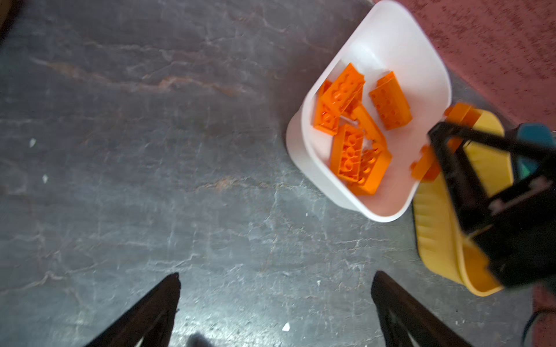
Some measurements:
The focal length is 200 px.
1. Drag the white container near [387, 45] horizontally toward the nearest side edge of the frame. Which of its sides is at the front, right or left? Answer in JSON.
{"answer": "right"}
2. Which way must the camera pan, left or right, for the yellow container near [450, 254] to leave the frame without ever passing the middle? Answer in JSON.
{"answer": "left"}
